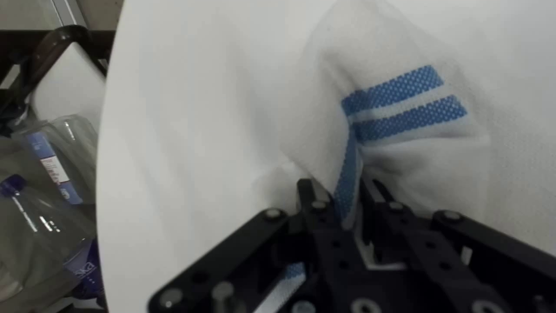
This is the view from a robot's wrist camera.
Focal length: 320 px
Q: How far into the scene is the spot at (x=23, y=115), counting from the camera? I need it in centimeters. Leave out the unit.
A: 49.5
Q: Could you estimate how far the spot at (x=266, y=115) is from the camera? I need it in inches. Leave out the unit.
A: 7.5
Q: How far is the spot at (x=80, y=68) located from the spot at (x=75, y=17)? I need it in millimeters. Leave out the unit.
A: 1125
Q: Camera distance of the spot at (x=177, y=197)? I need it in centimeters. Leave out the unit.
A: 23.5
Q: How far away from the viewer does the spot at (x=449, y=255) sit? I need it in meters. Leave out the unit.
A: 0.094
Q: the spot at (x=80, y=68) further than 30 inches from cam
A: Nope.
